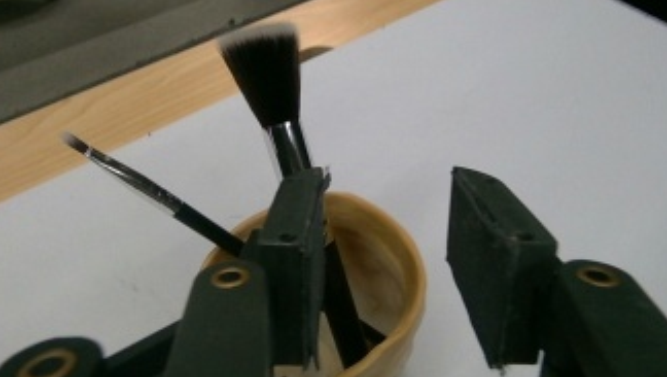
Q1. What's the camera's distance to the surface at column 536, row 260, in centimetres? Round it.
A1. ~8 centimetres

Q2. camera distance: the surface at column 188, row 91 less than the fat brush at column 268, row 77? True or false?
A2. false

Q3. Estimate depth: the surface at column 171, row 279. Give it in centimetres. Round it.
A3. ~23 centimetres

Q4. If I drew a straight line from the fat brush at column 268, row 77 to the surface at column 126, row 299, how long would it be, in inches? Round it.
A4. ~6 inches

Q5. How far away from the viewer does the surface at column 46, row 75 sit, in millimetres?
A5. ~1304 millimetres

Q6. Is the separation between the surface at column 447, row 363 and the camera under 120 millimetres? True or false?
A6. false

